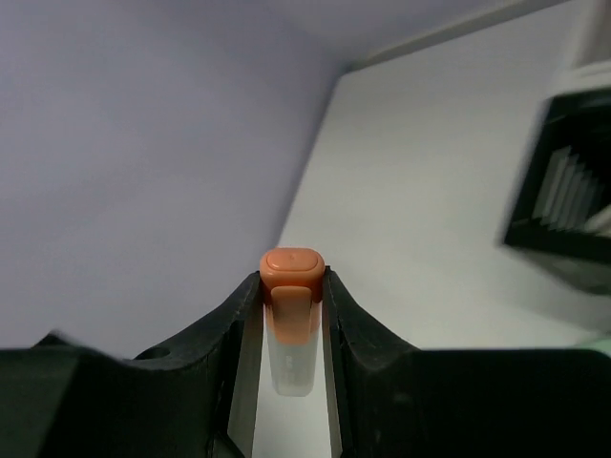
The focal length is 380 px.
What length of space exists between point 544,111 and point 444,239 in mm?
208

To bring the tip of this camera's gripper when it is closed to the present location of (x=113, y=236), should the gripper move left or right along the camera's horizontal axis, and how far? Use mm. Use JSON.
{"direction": "left", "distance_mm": 308}

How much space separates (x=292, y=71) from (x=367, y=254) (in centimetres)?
39.6

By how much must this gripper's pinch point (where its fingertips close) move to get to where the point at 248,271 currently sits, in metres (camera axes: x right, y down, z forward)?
(-0.109, 0.058, 0.585)

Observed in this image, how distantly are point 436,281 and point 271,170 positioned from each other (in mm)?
405

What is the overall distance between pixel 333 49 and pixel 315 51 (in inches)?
1.68

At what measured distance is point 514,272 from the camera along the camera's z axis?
361 mm

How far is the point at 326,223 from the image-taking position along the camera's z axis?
25.23 inches

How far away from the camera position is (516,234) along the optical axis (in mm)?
235

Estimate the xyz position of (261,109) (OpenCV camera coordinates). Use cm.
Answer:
(-8.5, -22.6, 69.3)

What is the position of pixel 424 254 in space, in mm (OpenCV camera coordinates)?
(141, 27, 454)

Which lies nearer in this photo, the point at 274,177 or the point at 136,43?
the point at 136,43

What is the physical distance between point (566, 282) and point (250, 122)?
21.75 inches

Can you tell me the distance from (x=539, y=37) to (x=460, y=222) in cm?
23.0

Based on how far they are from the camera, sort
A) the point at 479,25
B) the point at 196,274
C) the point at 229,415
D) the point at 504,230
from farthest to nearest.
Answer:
1. the point at 196,274
2. the point at 479,25
3. the point at 504,230
4. the point at 229,415

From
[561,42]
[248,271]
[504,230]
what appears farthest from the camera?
[248,271]

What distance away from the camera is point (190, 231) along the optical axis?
0.67 meters

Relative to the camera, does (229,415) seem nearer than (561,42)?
Yes

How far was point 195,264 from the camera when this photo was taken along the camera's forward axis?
67.9 centimetres

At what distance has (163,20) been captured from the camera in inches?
23.26

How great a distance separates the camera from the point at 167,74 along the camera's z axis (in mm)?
607

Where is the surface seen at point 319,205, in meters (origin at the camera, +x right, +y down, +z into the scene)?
(0.021, -0.047, 0.677)

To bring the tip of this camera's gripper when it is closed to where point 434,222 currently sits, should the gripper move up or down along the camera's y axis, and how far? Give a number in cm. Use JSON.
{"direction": "up", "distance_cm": 3.0}

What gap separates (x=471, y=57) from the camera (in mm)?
502

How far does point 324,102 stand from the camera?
29.76 inches

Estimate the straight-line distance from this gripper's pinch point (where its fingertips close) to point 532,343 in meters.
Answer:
0.28
